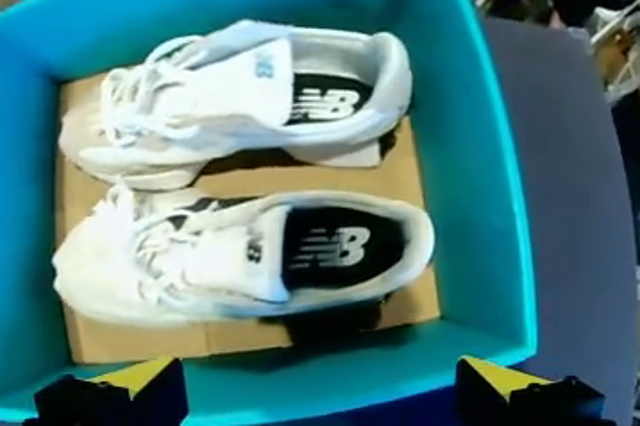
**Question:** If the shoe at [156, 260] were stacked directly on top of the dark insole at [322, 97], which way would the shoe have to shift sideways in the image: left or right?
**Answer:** Right.

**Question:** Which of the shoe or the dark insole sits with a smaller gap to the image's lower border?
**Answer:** The shoe.

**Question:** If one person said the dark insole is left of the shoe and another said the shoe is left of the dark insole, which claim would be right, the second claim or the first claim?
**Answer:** The second claim.

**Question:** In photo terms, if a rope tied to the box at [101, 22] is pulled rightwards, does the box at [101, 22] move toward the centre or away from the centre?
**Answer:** Toward the centre.

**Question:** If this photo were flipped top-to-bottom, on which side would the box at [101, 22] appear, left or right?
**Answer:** Left.

